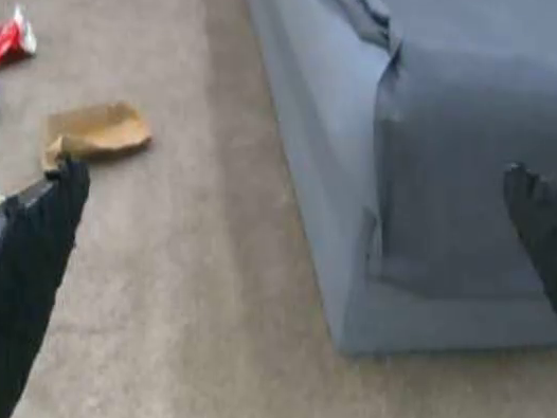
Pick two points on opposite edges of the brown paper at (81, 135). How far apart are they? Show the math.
Actual size: about 16.9 cm
Edges: (43, 144), (144, 121)
Size in the image = sqrt((144 - 43)^2 + (144 - 121)^2) = 104 px
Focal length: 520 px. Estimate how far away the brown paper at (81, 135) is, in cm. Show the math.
Depth = focal length * actual size / size in the image = 520 * 16.9 / 104 = 84.5 cm
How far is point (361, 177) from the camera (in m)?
0.50
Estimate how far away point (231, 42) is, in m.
1.25
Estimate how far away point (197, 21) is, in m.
1.32
